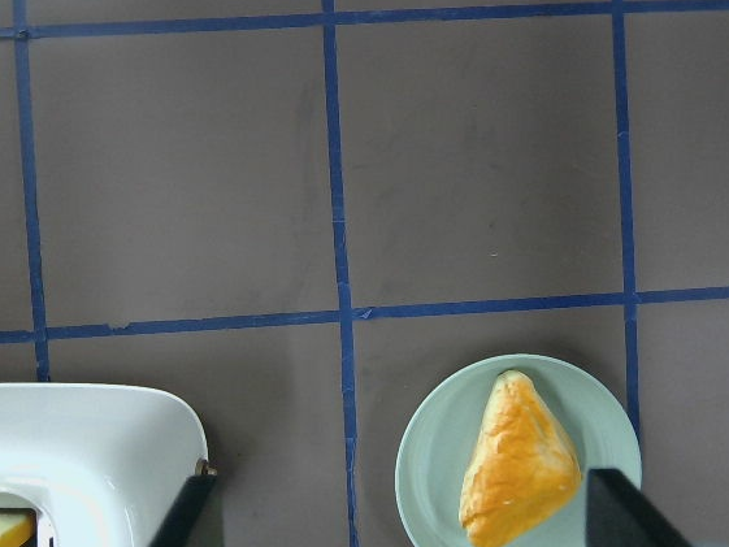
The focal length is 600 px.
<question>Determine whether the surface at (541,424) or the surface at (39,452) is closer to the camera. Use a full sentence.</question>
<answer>In the depth comparison of the surface at (541,424) and the surface at (39,452), the closer one is the surface at (39,452).</answer>
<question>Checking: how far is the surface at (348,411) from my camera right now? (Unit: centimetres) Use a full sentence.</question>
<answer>Looking through the camera, the surface at (348,411) is about 49.8 centimeters away.</answer>
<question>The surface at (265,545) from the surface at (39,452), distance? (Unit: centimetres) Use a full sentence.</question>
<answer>A straight line from the surface at (265,545) to the surface at (39,452) would be 22.8 centimeters long.</answer>
